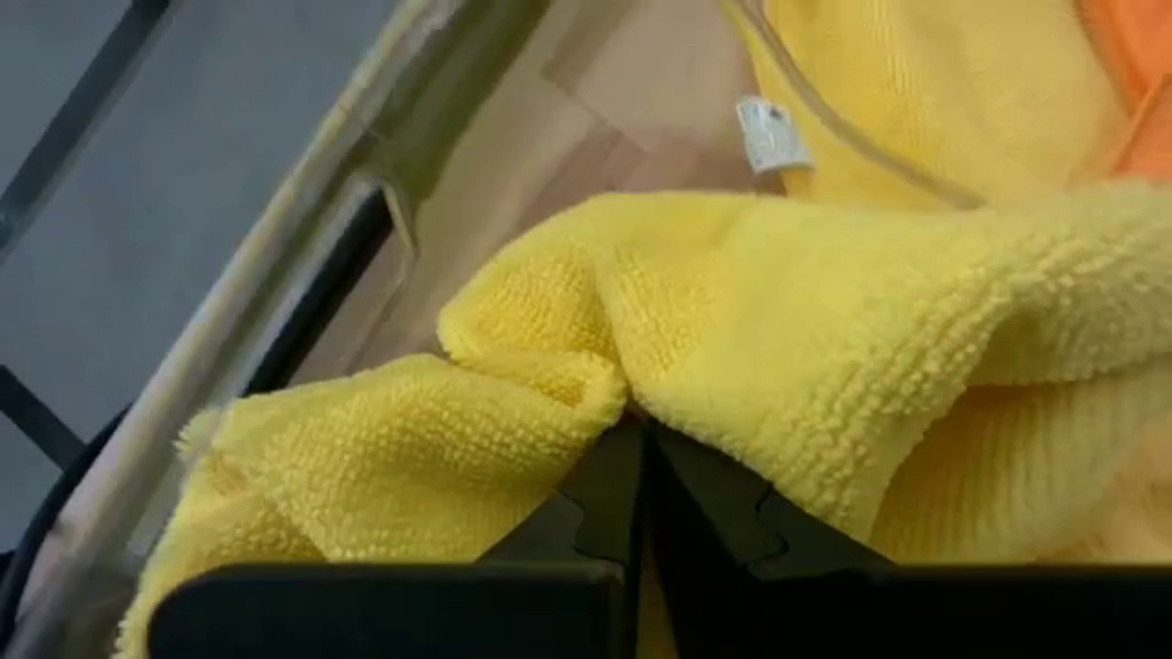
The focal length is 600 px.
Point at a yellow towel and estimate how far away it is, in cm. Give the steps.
Position in the image: (965, 81)
Endpoints: (782, 105), (1123, 105)
Span in the image = 1123 − 782 = 341 px
True span ≈ 8.8 cm
Distance = focal length × true span / span in the image = 600 × 8.8 / 341 = 15.5 cm
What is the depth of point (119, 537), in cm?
19.3
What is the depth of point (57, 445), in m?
1.137
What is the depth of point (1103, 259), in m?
0.078
